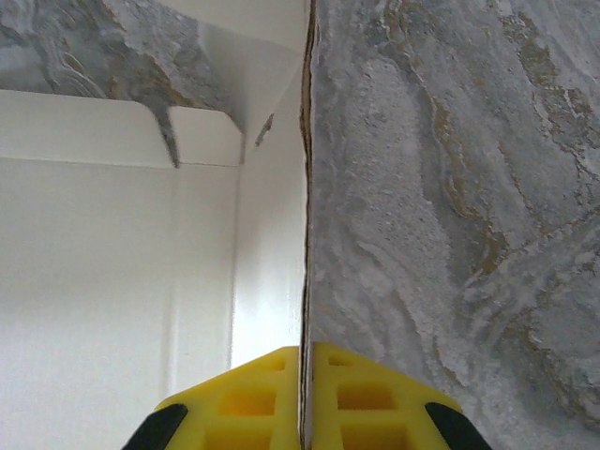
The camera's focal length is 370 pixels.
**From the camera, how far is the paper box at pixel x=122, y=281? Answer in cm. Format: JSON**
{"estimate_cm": 20.9}

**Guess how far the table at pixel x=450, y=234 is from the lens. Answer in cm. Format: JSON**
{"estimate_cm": 24.8}

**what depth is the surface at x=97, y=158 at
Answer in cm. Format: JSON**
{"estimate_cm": 21.0}

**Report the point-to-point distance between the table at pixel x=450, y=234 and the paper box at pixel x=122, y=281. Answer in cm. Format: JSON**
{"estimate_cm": 20.9}

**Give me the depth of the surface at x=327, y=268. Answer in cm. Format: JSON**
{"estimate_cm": 23.3}

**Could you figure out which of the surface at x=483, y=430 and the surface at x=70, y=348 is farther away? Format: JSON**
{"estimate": "surface at x=483, y=430"}

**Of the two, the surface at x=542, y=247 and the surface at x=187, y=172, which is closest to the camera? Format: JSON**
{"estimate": "surface at x=187, y=172"}

